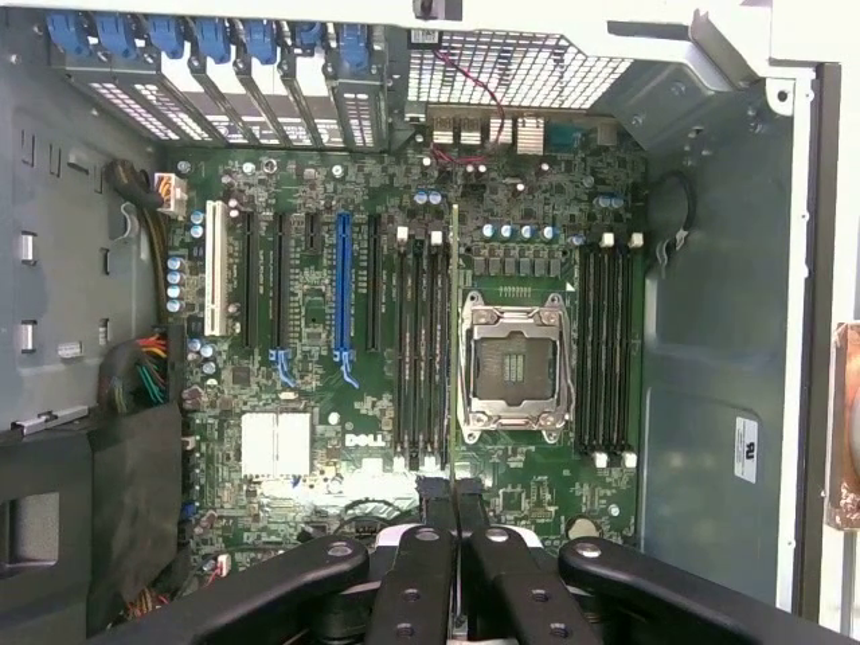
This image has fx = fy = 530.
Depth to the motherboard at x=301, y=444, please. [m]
0.346 metres, roughly.
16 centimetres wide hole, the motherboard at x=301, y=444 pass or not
nope
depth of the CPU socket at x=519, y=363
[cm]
35.9 centimetres, roughly.
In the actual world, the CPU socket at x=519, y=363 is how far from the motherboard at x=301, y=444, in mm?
Around 154 millimetres.
